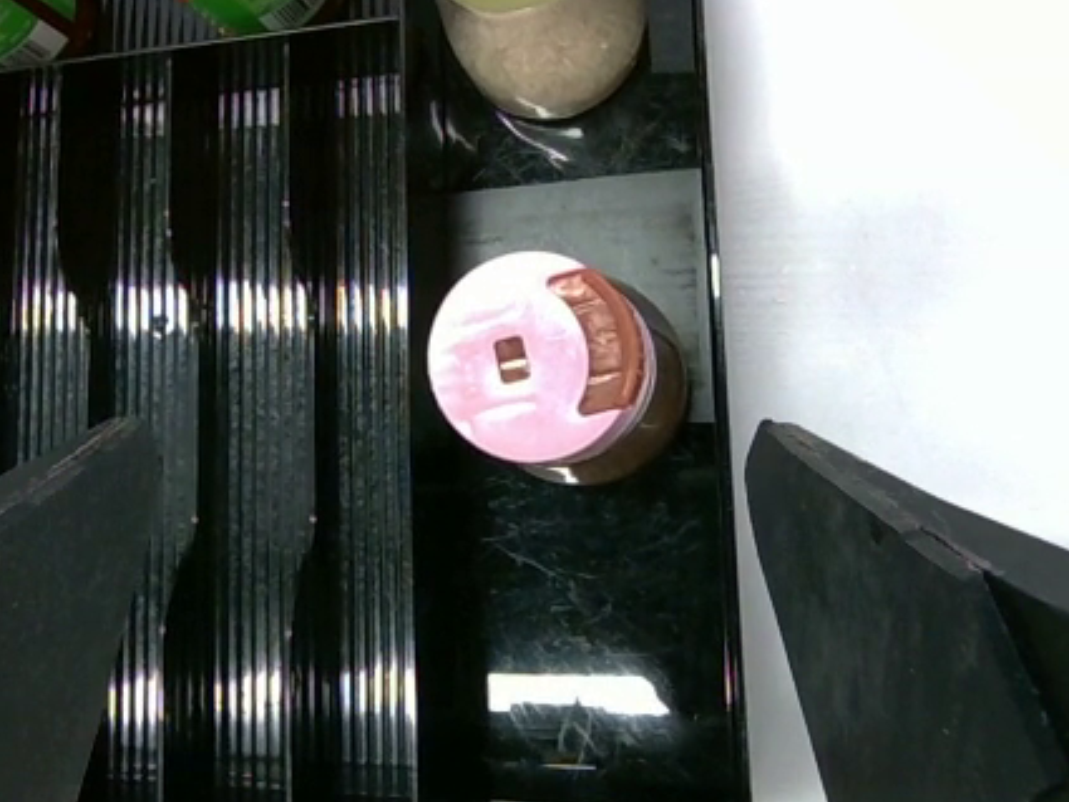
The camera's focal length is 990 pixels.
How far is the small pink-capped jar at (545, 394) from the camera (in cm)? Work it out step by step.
Actual size ≈ 4.4 cm
Opposite edges: (513, 460), (605, 275)
Size in the image = √((605 − 513)² + (460 − 275)²) = 207 px
Depth = focal length × actual size ÷ size in the image = 990 × 4.4 ÷ 207 = 21.0 cm
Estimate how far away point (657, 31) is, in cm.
32.5
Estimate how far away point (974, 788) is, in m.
0.083
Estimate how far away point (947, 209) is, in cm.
29.9
